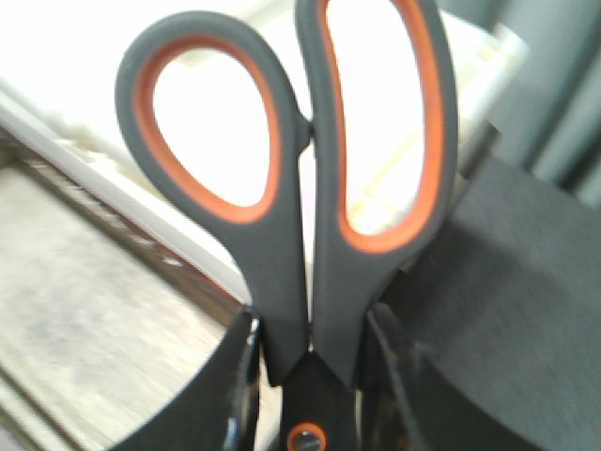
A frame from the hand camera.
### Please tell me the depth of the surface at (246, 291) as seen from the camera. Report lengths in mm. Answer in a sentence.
From the viewpoint of this photo, the surface at (246, 291) is 235 mm away.

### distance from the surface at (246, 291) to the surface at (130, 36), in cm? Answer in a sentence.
The distance from the surface at (246, 291) to the surface at (130, 36) is 17.9 cm.

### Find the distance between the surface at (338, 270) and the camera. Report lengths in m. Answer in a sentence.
Relative to the camera, the surface at (338, 270) sits at a depth of 0.112 m.

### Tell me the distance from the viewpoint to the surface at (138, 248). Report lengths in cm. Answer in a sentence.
From the viewpoint of this photo, the surface at (138, 248) is 35.3 cm away.

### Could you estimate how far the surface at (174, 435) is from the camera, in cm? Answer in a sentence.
The surface at (174, 435) is at a depth of 6.4 cm.

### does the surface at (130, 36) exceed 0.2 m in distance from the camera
yes

